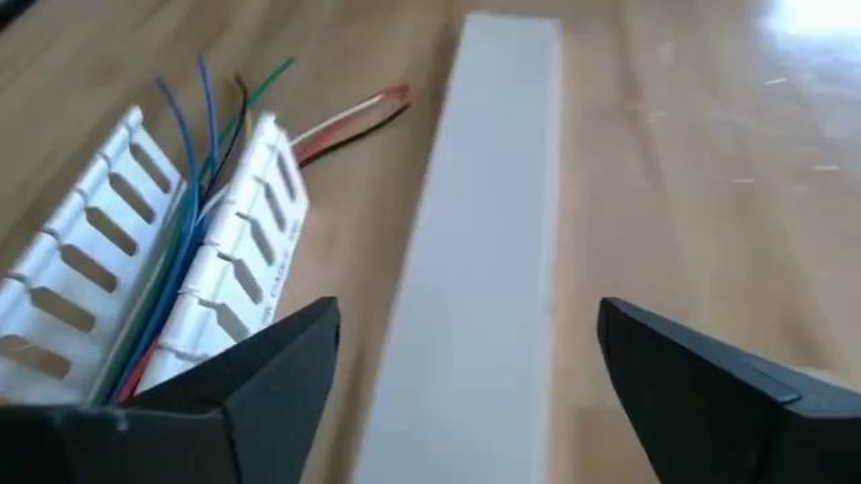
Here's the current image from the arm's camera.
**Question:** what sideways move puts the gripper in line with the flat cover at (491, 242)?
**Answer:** 13 millimeters to the right

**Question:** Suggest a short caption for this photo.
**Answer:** Wiring duct and cover on a table

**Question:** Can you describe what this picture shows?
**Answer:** A dark two-fingered gripper is above a shiny wooden table holding a slotted white channel with colourful wires in it and a long, flat, pale strip beside it.

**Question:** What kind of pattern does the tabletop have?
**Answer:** Wood grain

